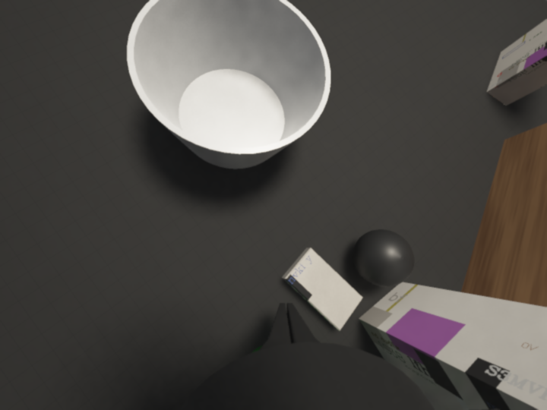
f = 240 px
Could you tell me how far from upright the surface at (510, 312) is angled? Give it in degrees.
0 degrees
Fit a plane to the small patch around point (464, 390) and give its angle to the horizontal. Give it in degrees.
90 degrees
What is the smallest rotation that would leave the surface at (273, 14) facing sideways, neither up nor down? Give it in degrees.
11 degrees
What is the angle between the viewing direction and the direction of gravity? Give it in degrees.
16 degrees
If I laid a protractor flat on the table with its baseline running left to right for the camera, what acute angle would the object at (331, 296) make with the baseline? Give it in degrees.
42 degrees
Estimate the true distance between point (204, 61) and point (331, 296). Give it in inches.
8 inches
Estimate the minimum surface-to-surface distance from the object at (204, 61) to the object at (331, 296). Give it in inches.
3 inches
